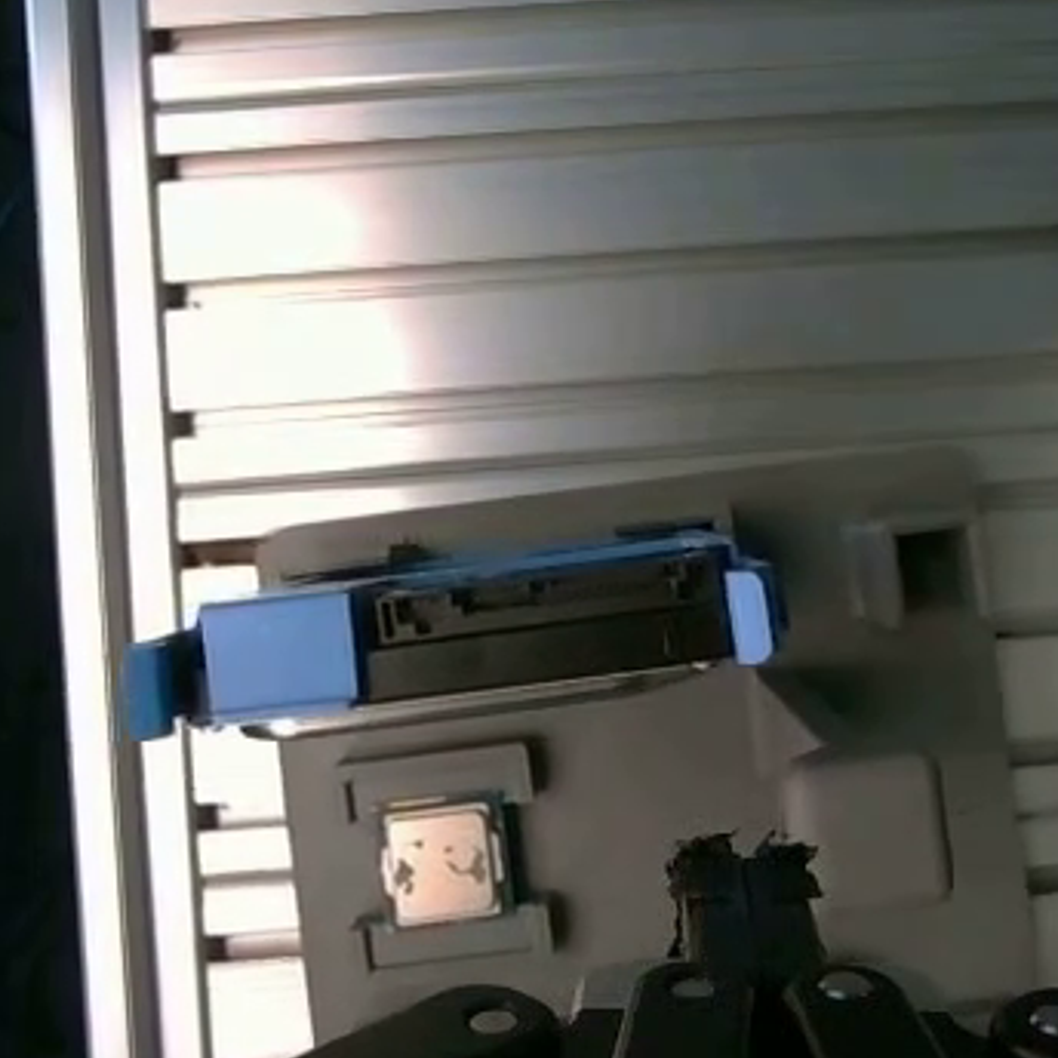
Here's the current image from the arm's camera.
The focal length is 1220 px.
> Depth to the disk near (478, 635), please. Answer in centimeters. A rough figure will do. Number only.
22
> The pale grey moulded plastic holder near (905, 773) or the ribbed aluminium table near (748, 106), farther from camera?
ribbed aluminium table
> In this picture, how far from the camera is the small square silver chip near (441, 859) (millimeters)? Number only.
347
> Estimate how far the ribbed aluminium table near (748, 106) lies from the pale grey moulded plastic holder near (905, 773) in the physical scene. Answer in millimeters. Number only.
225
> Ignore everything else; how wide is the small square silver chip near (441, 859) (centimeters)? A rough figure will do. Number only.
4
